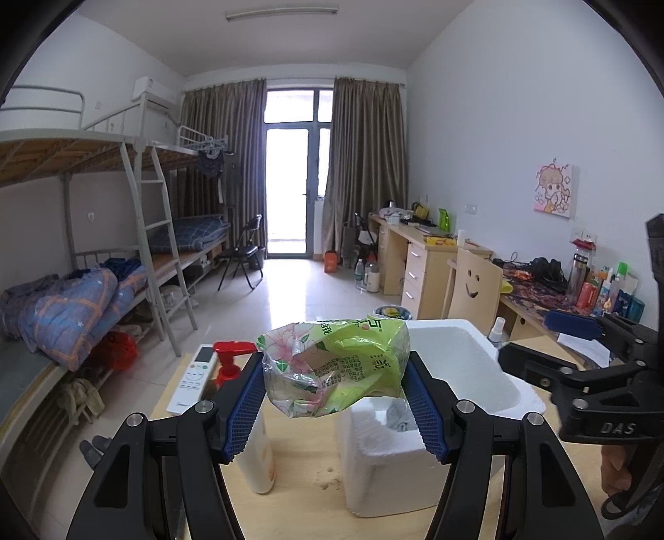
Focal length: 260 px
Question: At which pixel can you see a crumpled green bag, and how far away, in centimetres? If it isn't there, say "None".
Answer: (336,366), 10 centimeters

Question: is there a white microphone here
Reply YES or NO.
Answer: NO.

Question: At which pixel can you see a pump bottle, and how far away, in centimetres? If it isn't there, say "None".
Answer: (228,363), 18 centimeters

